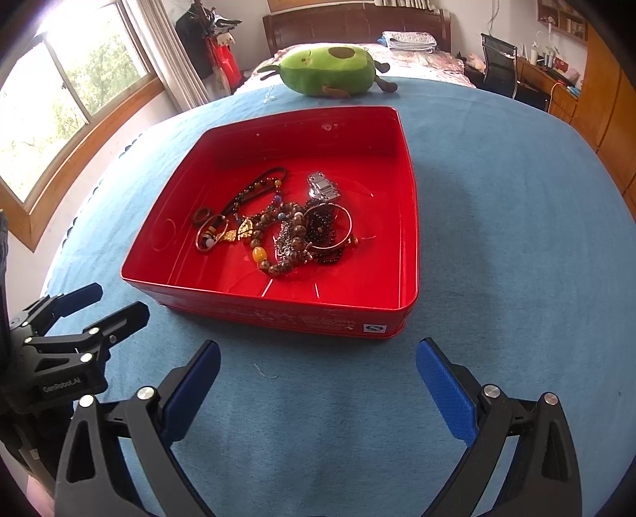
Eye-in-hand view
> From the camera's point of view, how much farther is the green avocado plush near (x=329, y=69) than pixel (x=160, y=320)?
~9.7cm.
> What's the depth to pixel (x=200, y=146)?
~26.7cm.
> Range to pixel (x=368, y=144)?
~26.5cm.
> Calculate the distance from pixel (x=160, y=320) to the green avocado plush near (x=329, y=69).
~46.1cm.
